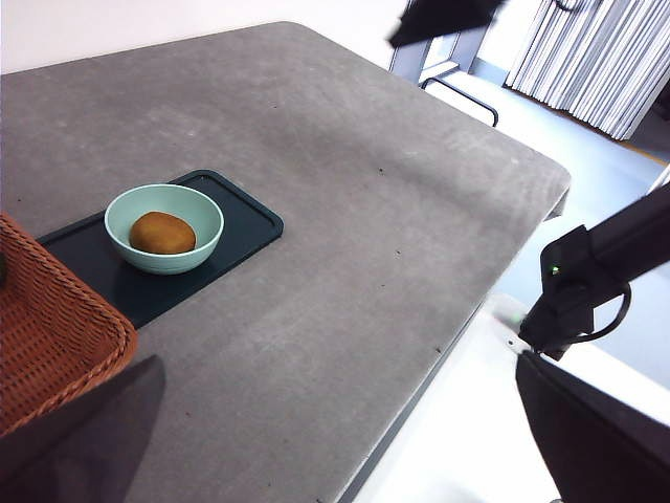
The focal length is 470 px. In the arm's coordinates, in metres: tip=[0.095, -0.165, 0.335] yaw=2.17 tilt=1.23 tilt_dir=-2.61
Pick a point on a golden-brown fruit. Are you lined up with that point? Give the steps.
Golden-brown fruit: at (163, 233)
Spot straight below the gripper: below the picture
Gap right in the picture ≈ -0.149 m
Gap up in the picture ≈ 0.332 m
Picture right, in the arm's axes = (cos(yaw), sin(yaw)) = (cos(2.17), sin(2.17)) = (-0.564, 0.826)
Picture up, in the arm's axes = (-sin(yaw), cos(yaw)) = (-0.826, -0.564)
Move = gap right · picture right + gap up · picture up = -0.149 · (-0.564, 0.826) + 0.332 · (-0.826, -0.564) = (-0.190, -0.310) m
Goal = tip + move = (0.095, -0.165) + (-0.190, -0.310) = (-0.095, -0.475) m
Distance to move = √((-0.190)² + (-0.310)²) = 0.364 m
Lined up (within 0.02 m)? 0.364 ≥ 0.02, so no
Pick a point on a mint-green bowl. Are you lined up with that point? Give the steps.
Mint-green bowl: at (168, 263)
Spot straight below the gripper: below the picture
Gap right in the picture ≈ -0.135 m
Gap up in the picture ≈ 0.294 m
Picture right, in the arm's axes = (cos(yaw), sin(yaw)) = (cos(2.17), sin(2.17)) = (-0.564, 0.826)
Picture up, in the arm's axes = (-sin(yaw), cos(yaw)) = (-0.826, -0.564)
Move = gap right · picture right + gap up · picture up = -0.135 · (-0.564, 0.826) + 0.294 · (-0.826, -0.564) = (-0.167, -0.277) m
Goal = tip + move = (0.095, -0.165) + (-0.167, -0.277) = (-0.072, -0.442) m
Distance to move = √((-0.167)² + (-0.277)²) = 0.323 m
Lined up (within 0.02 m)? 0.323 ≥ 0.02, so no
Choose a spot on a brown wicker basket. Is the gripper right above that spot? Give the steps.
Brown wicker basket: at (52, 326)
Spot straight below the gripper: below the picture
Gap right in the picture ≈ -0.218 m
Gap up in the picture ≈ 0.217 m
Picture right, in the arm's axes = (cos(yaw), sin(yaw)) = (cos(2.17), sin(2.17)) = (-0.564, 0.826)
Picture up, in the arm's axes = (-sin(yaw), cos(yaw)) = (-0.826, -0.564)
Move = gap right · picture right + gap up · picture up = -0.218 · (-0.564, 0.826) + 0.217 · (-0.826, -0.564) = (-0.056, -0.302) m
Goal = tip + move = (0.095, -0.165) + (-0.056, -0.302) = (0.039, -0.467) m
Distance to move = √((-0.056)² + (-0.302)²) = 0.307 m
Lined up (within 0.02 m)? 0.307 ≥ 0.02, so no
